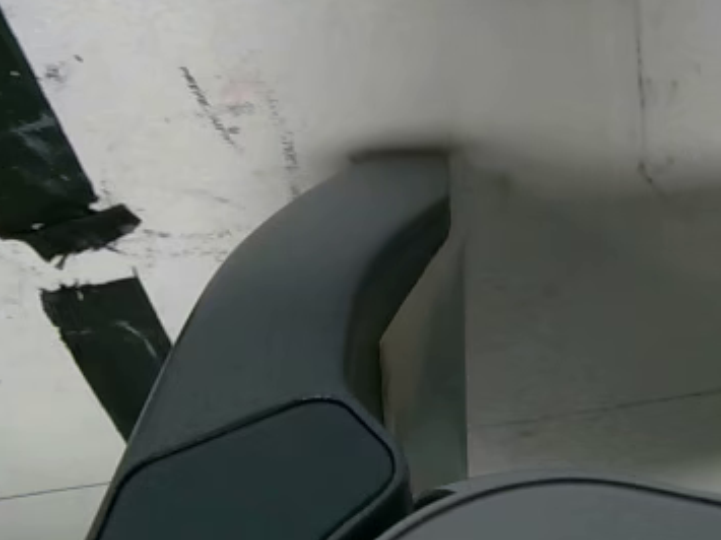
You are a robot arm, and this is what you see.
How far off is the spot at pixel (663, 457) from whoever took this picture? No need to be exact. Tell me briefly.
Answer: It's 7 inches away.
Does the spot at pixel (352, 530) or the spot at pixel (675, 443) sit farther from the camera? Tell me briefly.
Answer: I think the spot at pixel (675, 443).
need distance the spot at pixel (352, 530) to the spot at pixel (606, 254)
No need to be exact. Tell me briefly.
Answer: The distance is about 3 inches.
Pick the nearer of the spot at pixel (715, 1) and the spot at pixel (606, 254). Tell me briefly.
Answer: Looks like the spot at pixel (715, 1).
Out of the spot at pixel (585, 65) and the spot at pixel (697, 305), which is closer in? Tell me briefly.
Answer: the spot at pixel (585, 65)
